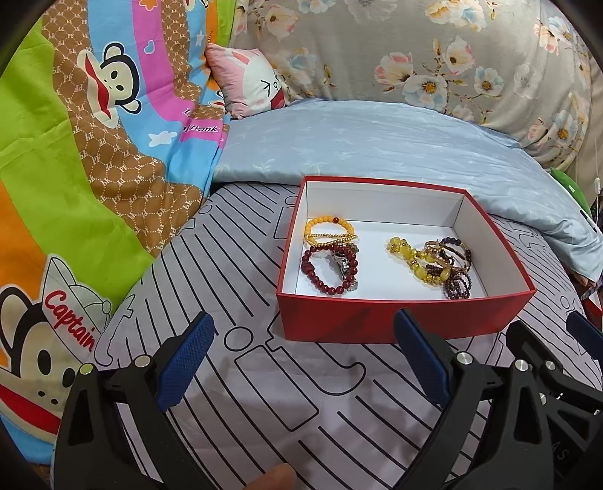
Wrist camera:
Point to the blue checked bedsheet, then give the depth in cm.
I don't see the blue checked bedsheet anywhere in the frame.
